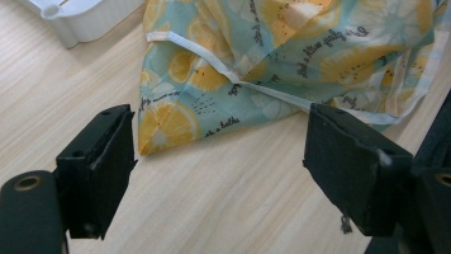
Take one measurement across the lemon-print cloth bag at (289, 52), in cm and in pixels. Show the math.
True span ≈ 21.7 cm
Edges: (147, 52), (441, 52)
Span in the image = 441 − 147 = 294 px
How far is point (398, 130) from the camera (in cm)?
19.4
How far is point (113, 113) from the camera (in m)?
0.09
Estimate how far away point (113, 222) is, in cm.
17.0
